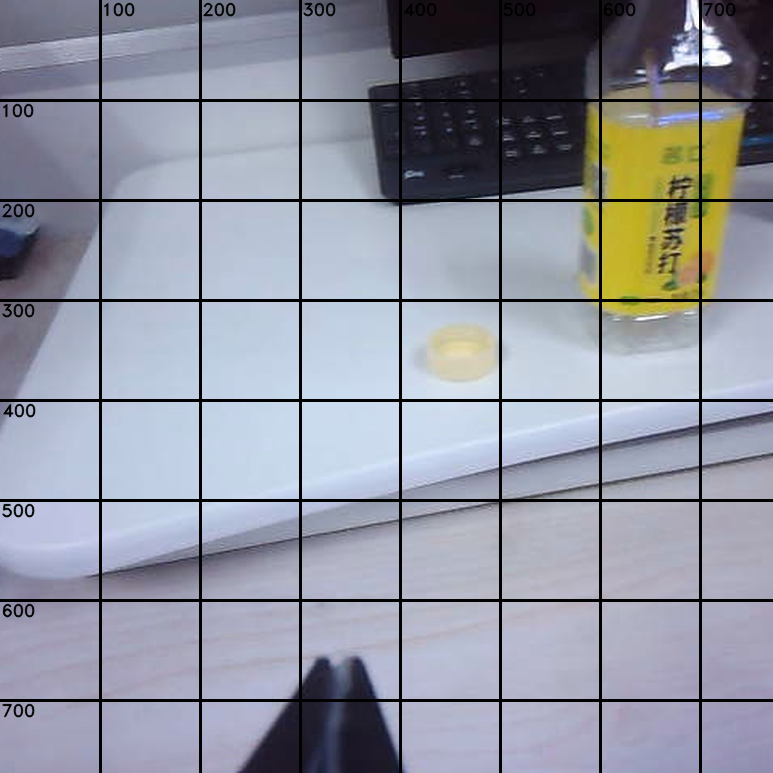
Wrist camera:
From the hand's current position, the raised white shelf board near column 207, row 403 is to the left.
